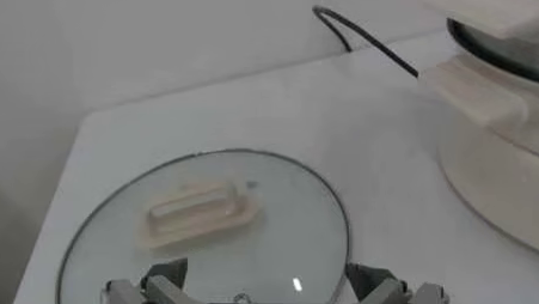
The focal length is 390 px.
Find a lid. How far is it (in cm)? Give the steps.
Pixel: (233, 210)
Endpoints: (58, 293), (340, 202)
Apparent span = √((340 - 58)² + (293 - 202)²) = 296 px
True span ≈ 28.2 cm
Distance from the camera = focal length · true span / apparent span = 390 · 28.2 / 296 = 37.2 cm
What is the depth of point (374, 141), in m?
0.464
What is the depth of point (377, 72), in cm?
59.4
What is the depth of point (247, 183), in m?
0.431
